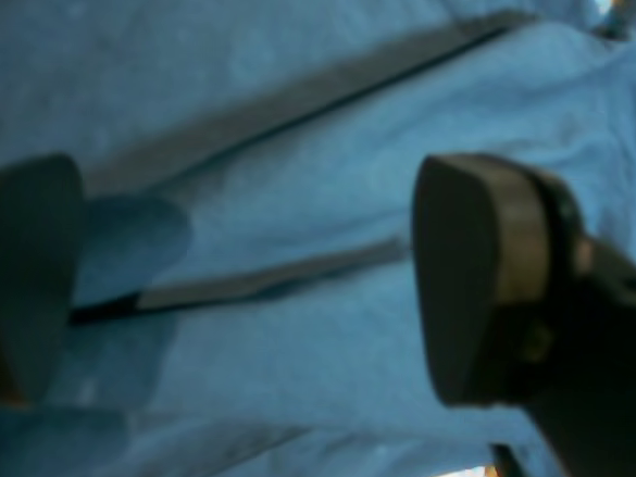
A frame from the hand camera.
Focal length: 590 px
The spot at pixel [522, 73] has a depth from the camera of 13.1 in.
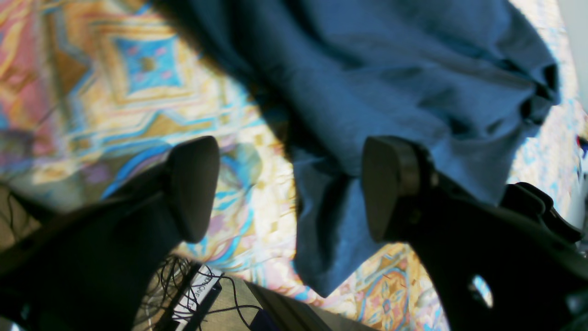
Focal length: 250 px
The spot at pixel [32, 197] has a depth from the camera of 4.7 in.
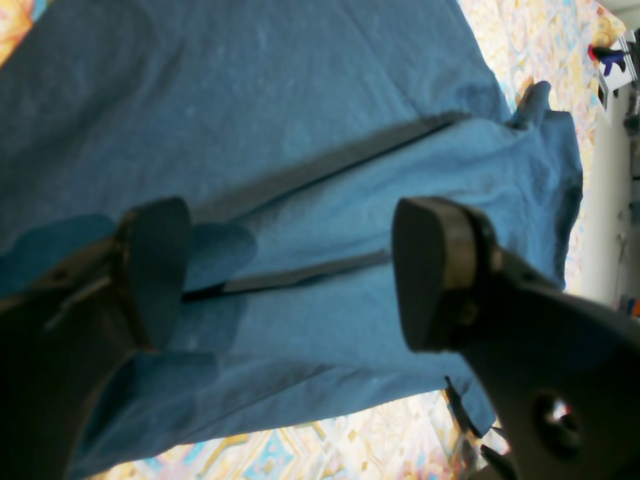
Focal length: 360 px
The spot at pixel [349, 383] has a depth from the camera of 9.9 in.
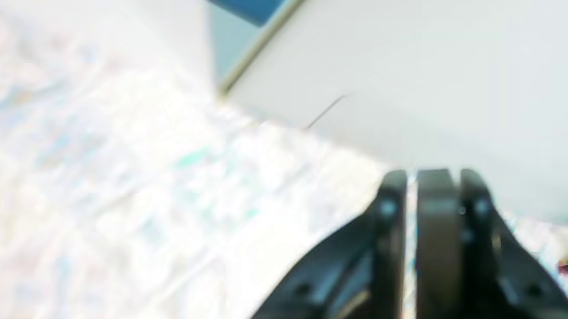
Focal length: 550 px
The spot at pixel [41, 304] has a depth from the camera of 16.3 in.
